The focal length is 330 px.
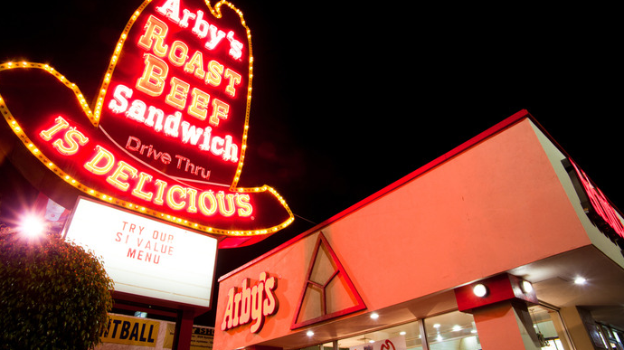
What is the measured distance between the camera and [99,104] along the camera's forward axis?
6359 millimetres

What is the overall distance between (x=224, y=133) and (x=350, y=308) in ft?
16.4

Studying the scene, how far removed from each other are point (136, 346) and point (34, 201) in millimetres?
7448

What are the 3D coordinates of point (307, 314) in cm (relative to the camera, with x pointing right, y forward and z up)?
(-9, 800, -329)

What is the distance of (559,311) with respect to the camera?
22.6 feet

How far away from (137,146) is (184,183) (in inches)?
44.4

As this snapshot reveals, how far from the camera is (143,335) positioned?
14.7 metres

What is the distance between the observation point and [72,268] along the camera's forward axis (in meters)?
4.00

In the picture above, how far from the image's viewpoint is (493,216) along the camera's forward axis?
17.6 ft

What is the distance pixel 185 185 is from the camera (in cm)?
646

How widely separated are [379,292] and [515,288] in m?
2.42

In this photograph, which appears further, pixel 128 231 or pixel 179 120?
pixel 179 120

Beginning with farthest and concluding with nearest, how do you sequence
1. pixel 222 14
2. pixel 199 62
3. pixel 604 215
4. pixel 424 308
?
1. pixel 222 14
2. pixel 199 62
3. pixel 424 308
4. pixel 604 215

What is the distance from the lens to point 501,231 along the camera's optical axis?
5.23 meters

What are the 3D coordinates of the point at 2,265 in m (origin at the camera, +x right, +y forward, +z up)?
(-3.25, 3.62, -0.95)

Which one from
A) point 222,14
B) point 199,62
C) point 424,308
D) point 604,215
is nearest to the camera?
point 604,215

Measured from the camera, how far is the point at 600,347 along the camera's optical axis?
21.4 ft

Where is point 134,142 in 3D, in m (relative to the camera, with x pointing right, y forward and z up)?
(-3.43, 6.53, 0.63)

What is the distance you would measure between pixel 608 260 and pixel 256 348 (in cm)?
826

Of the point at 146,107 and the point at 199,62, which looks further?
the point at 199,62

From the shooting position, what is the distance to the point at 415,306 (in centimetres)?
642

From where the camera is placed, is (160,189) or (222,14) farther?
(222,14)

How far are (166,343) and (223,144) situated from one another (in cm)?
1179
